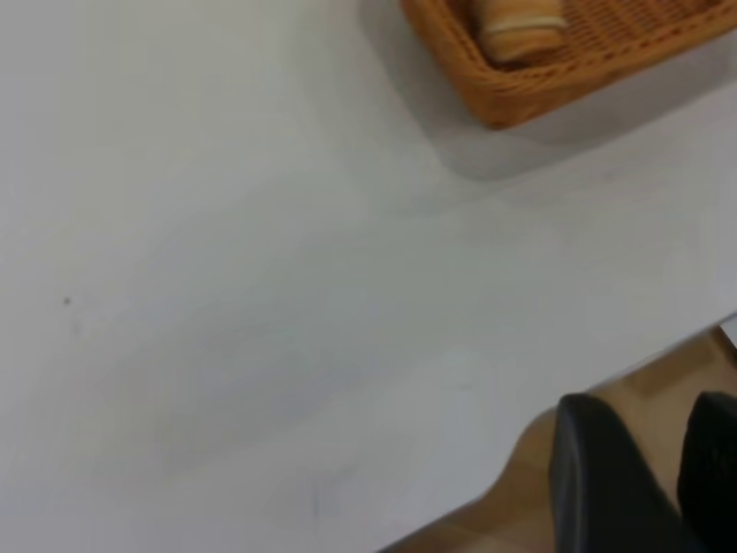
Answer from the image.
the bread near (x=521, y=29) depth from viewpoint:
46.6 cm
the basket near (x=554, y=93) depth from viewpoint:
42.0 cm
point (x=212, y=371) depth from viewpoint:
43.5 cm
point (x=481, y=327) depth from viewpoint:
44.1 cm
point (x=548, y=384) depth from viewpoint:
42.6 cm
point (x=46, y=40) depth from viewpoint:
54.6 cm
